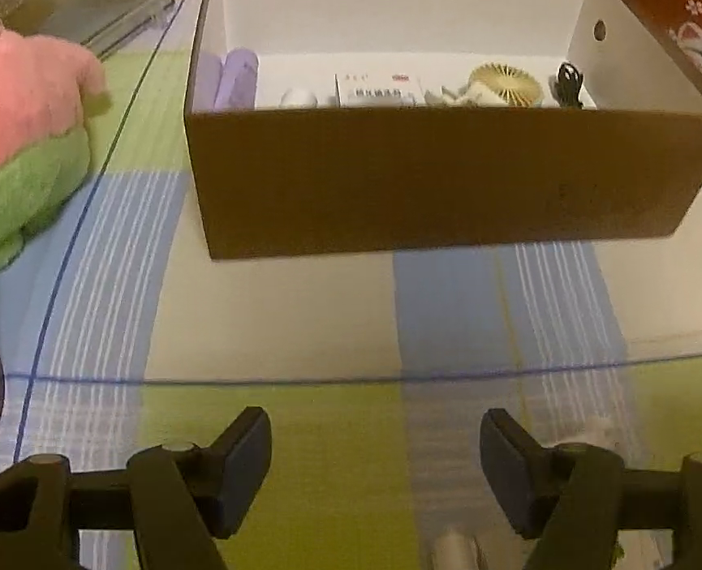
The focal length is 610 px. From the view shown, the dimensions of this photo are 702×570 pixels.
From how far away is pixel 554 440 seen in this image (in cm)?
32.5

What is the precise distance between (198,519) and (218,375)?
0.880 feet

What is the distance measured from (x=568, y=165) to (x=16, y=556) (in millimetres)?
351

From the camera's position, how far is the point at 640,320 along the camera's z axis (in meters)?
0.376

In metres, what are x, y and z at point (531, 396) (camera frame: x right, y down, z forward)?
(0.106, 0.066, 0.341)

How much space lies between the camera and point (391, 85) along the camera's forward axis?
445mm

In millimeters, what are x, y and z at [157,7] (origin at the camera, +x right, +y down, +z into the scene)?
(-205, -289, 564)

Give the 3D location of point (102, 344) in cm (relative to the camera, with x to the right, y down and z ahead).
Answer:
(-15.1, 3.6, 34.6)

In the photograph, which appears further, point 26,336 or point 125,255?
point 125,255

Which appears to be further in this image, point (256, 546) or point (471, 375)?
point (471, 375)

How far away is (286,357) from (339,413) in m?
0.047

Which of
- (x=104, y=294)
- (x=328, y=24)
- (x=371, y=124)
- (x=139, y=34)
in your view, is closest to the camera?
(x=371, y=124)

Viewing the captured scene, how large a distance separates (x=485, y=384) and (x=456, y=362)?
0.073ft

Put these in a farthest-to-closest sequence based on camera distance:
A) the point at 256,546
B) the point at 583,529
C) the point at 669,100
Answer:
the point at 669,100
the point at 256,546
the point at 583,529

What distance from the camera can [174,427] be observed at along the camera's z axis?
1.046 ft

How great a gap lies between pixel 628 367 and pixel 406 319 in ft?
0.480

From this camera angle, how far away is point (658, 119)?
32.2 cm

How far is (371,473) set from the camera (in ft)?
1.019

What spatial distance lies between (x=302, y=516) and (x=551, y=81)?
0.451 m

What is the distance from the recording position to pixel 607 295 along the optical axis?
38.8 centimetres

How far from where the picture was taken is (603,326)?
1.223 ft

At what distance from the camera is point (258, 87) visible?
504 millimetres

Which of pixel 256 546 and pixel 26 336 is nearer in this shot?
pixel 256 546
